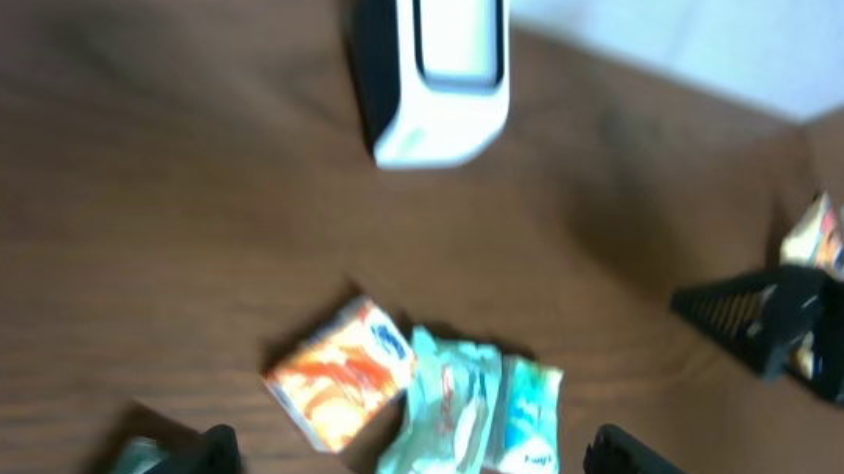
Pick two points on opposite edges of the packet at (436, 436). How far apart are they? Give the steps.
True span ~ 5.2 cm
Endpoints: (404, 427), (485, 450)
Apparent span = sqrt((485 - 404)**2 + (450 - 427)**2) = 84 px
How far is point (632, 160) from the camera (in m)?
0.524
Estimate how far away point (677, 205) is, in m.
0.556
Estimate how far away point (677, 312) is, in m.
0.332
